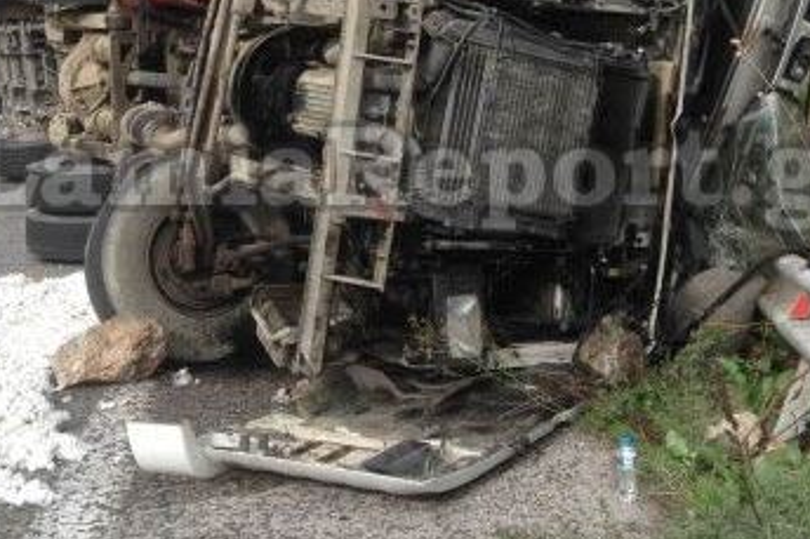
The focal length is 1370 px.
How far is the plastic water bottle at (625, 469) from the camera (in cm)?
405.9
